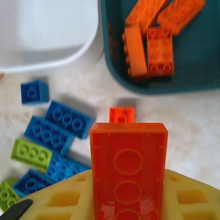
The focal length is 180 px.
Query: Give me the range from the camera to point (133, 165). I need it in centimeters. A rough figure will do. Tell me briefly.
Result: Depth: 8 cm.
Query: From the camera, how far is point (187, 24)? I need it in centimeters. A rough figure will do. Tell me briefly.
Result: Around 24 cm.
Query: Judging from the image, how far is point (187, 24) from the orange-red lego near (128, 160)? I need it in centimeters. A rough figure will do. Tell me briefly.
Result: The distance is about 23 cm.
Query: Checking: how far is point (206, 102) from my camera right now? I need it in centimeters. A rough figure will do. Tell me briefly.
Result: Looks like 22 cm.
Query: Point (26, 95) from point (133, 165), distance? I need it in centimeters. A rough figure will do. Tell me briefly.
Result: roughly 24 cm
Query: Tell me the distance from the camera to point (1, 56). I need it in centimeters. A rough figure will do. Tell me briefly.
Result: I'd estimate 25 cm.
Query: Which of the orange-red lego near (128, 160) and point (11, 156) is at the front, depth-wise? Tell me briefly.
Result: The orange-red lego near (128, 160) is closer to the camera.
